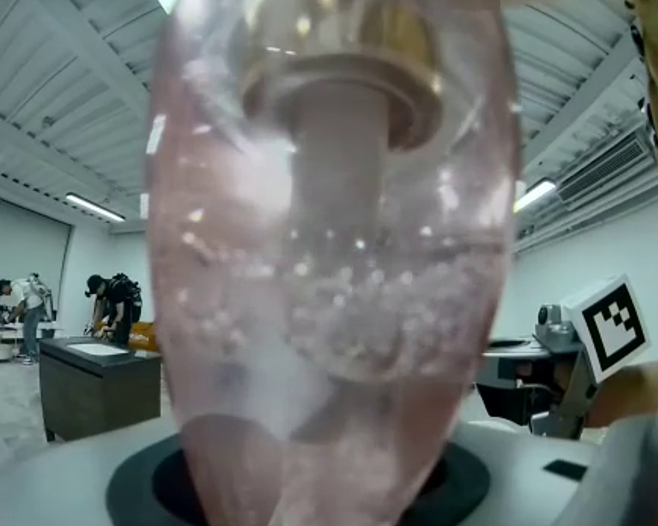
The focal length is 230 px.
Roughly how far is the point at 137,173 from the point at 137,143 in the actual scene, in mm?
roughly 742 mm

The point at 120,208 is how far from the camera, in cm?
Its depth is about 317.5 cm.

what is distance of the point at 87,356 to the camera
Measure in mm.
About 745 mm from the camera.

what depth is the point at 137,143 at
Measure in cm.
It's 192.7 cm away.

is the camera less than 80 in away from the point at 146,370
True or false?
True

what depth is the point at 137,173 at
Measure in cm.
It's about 245.8 cm away.

